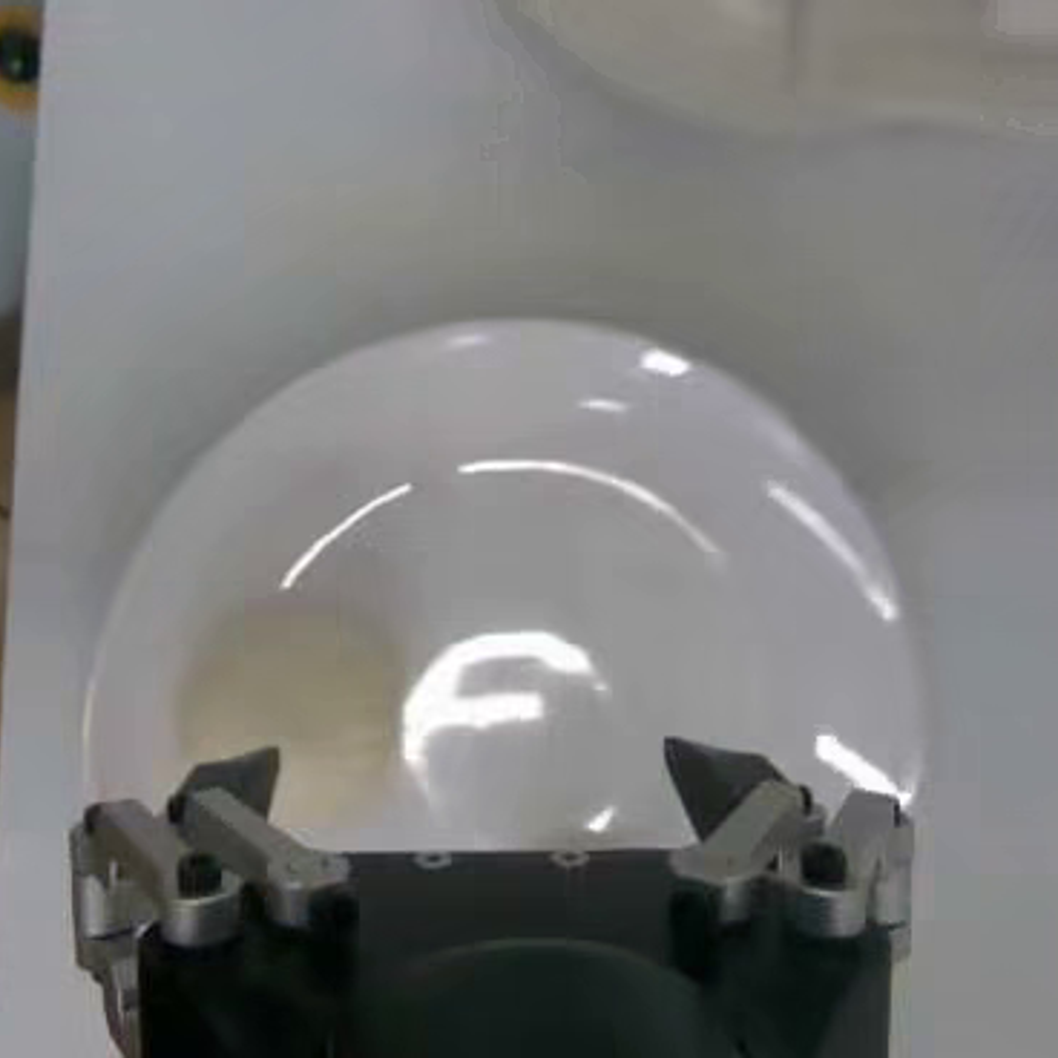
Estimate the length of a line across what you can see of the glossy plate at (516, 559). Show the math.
Physical span ≈ 27.7 cm
Edges: (122, 585), (895, 585)
Span in the image = 895 - 122 = 773 px
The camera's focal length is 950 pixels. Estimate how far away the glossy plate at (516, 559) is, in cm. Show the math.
Distance from the camera = focal length × physical span / span in the image = 950 × 27.7 / 773 = 34.0 cm
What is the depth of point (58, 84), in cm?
33.0
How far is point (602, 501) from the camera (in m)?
0.353
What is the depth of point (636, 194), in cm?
35.6
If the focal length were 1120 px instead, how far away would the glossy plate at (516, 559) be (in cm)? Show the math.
Distance from the camera = focal length × physical span / span in the image = 1120 × 27.7 / 773 = 40.1 cm
